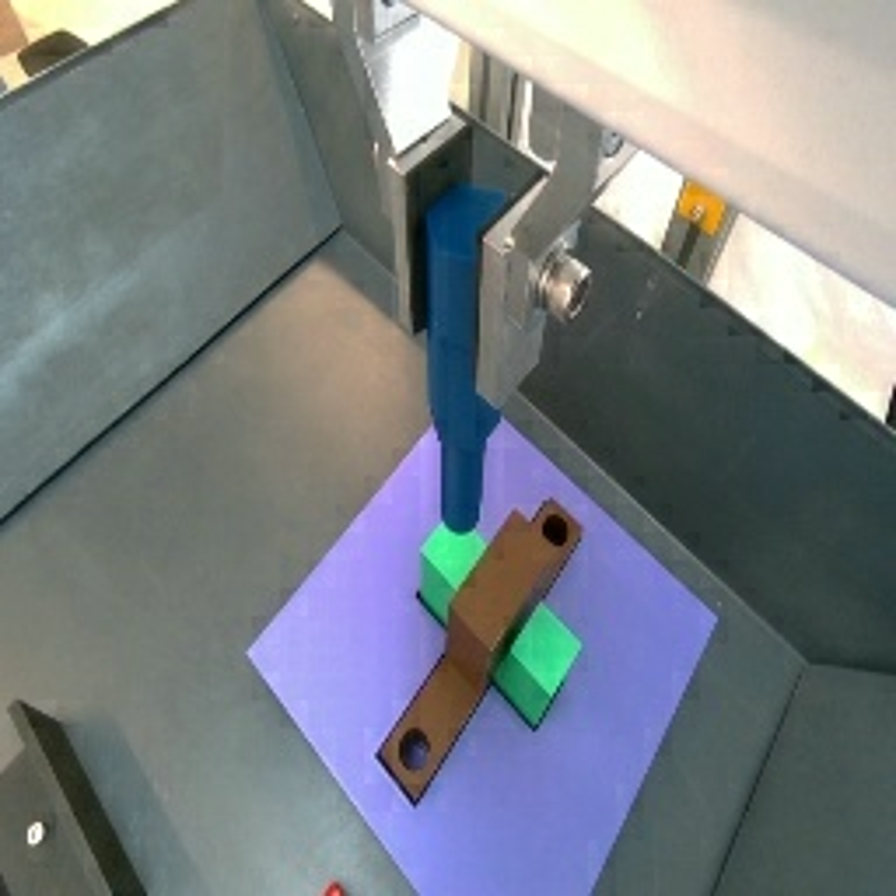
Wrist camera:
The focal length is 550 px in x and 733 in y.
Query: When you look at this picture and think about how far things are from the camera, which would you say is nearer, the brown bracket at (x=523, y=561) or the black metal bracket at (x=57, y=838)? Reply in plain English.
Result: That would be the brown bracket.
